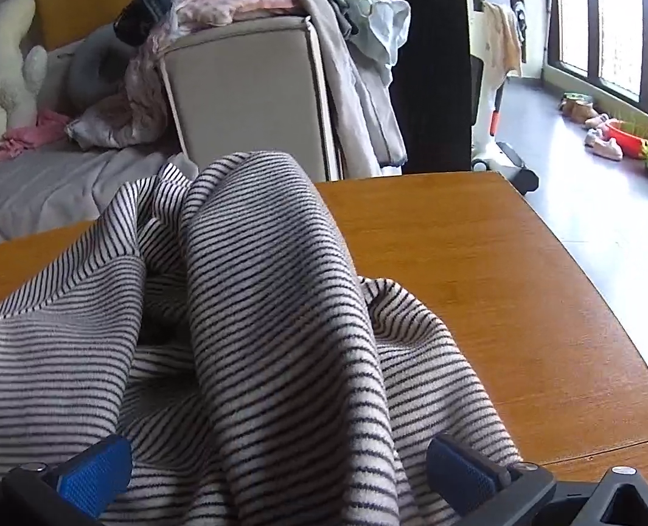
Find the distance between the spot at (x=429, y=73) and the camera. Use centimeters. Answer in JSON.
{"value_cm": 111.1}
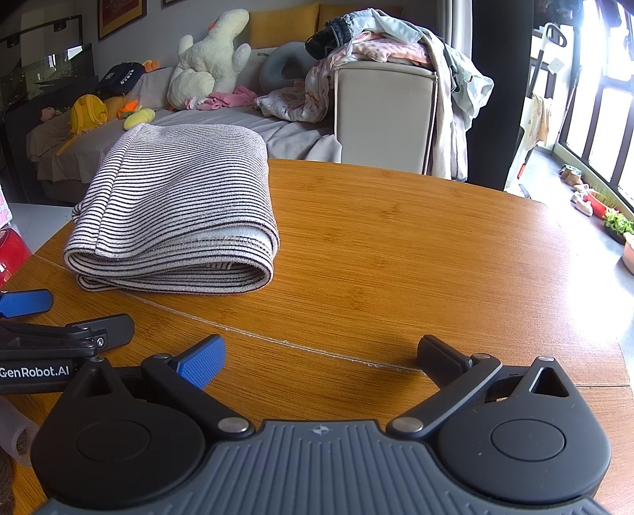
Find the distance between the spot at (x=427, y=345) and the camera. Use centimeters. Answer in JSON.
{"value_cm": 12.7}
